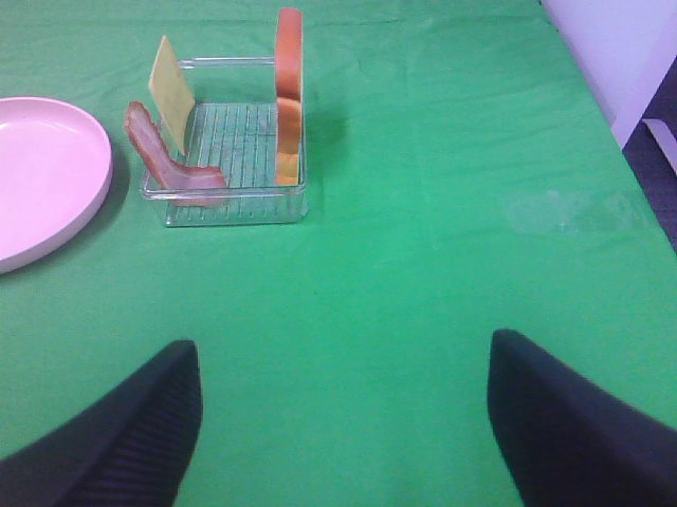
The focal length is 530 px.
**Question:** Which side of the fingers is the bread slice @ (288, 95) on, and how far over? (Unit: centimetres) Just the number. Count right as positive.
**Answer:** -3.2

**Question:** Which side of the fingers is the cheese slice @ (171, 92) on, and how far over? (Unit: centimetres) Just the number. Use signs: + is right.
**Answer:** -14.9

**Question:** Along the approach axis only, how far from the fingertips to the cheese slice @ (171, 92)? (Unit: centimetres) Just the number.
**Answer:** 42.3

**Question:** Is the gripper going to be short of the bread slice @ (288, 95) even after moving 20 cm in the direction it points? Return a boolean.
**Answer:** True

